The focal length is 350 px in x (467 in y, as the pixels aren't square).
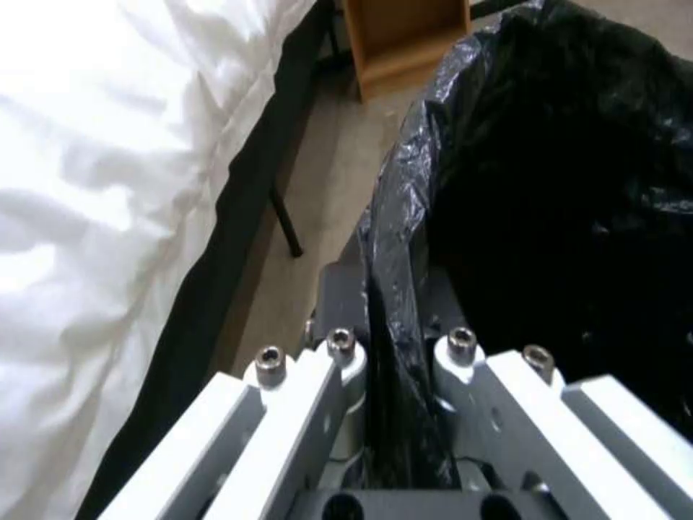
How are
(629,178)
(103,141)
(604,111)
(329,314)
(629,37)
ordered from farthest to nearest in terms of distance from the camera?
(103,141), (629,178), (604,111), (629,37), (329,314)

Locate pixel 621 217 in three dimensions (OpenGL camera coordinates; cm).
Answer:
(15.6, 1.7, -19.9)

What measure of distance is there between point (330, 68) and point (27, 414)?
1612 millimetres

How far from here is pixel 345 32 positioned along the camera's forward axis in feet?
5.180

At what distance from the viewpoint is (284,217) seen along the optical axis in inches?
33.96

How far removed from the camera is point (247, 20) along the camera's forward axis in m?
0.568

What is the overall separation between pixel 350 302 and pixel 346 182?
3.196 feet

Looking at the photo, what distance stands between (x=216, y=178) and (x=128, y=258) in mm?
176

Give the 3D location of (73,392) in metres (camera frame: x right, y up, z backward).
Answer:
(-0.207, -0.076, -0.267)

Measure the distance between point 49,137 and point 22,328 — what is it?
11.4cm

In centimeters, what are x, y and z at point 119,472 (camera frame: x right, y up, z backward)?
(-21.7, -15.4, -33.7)

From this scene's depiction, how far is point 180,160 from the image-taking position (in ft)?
1.271

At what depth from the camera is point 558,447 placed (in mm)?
61

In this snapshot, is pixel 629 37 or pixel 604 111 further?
pixel 604 111

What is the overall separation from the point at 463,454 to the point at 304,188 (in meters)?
1.058

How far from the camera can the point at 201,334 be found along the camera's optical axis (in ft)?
1.561

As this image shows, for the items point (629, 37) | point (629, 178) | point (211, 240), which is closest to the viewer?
point (629, 37)

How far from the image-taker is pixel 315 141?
1278 millimetres

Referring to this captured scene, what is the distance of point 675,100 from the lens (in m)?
0.158

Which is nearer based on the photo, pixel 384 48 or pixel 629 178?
pixel 629 178

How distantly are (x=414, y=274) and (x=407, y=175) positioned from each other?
25 mm

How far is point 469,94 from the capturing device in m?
0.129

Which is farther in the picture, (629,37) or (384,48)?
(384,48)
